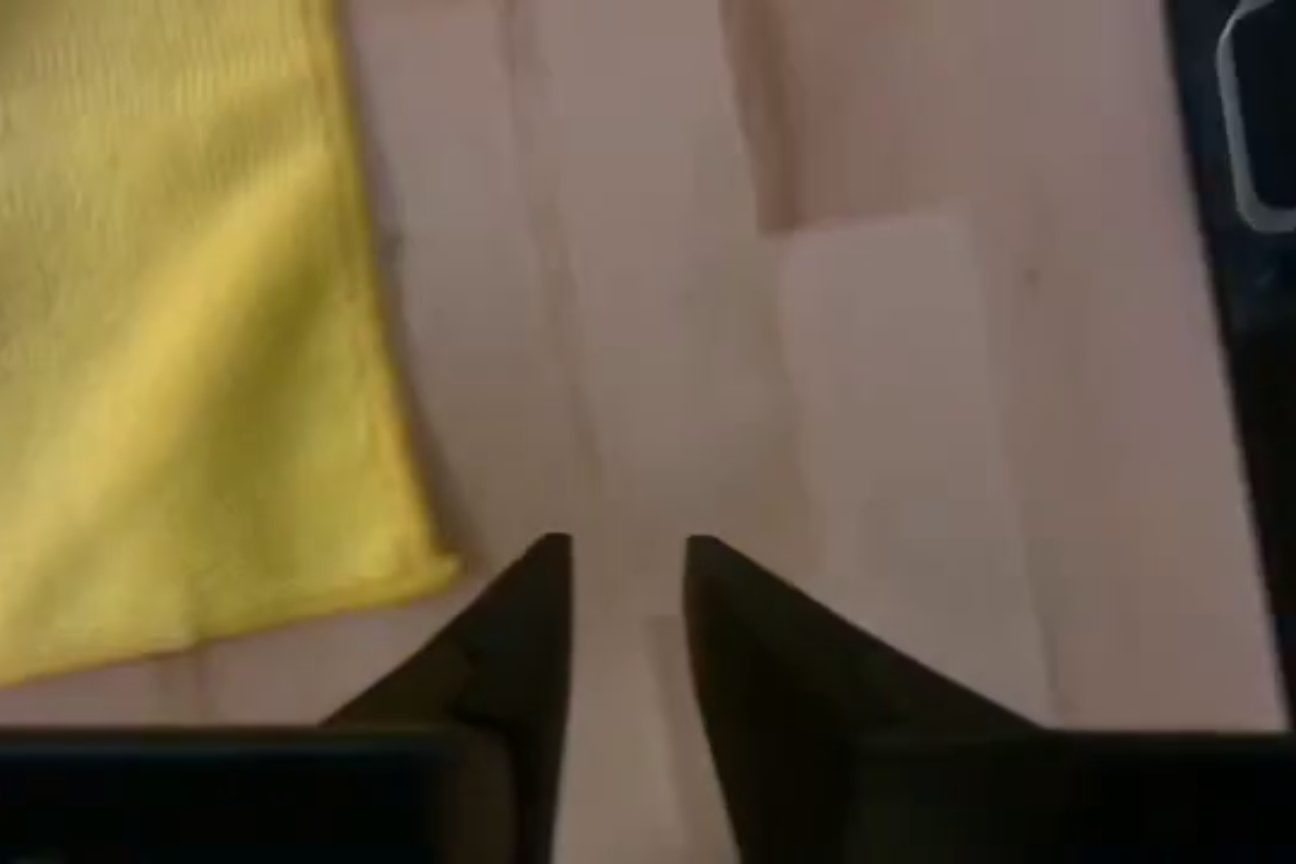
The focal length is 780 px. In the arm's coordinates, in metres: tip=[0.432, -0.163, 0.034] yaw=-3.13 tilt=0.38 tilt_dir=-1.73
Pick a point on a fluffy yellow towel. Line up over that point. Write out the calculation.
Fluffy yellow towel: at (109, 476)
Going straight down, the gripper lands at: (609, 542)
Error right in the picture ≈ -0.093 m
Error up in the picture ≈ 0.013 m
Picture right, in the arm's axes = (cos(yaw), sin(yaw)) = (cos(-3.13), sin(-3.13)) = (-1.000, -0.012)
Picture up, in the arm's axes = (-sin(yaw), cos(yaw)) = (0.012, -1.000)
Move = error right × picture right + error up × picture up = -0.093 × (-1.000, -0.012) + 0.013 × (0.012, -1.000) = (0.093, -0.012) m
Goal = tip + move = (0.432, -0.163) + (0.093, -0.012) = (0.525, -0.175) m
Distance to move = √(0.093² + (-0.012)²) = 0.094 m
Lined up before moving (within 0.02 m)? 0.094 ≥ 0.02, so no
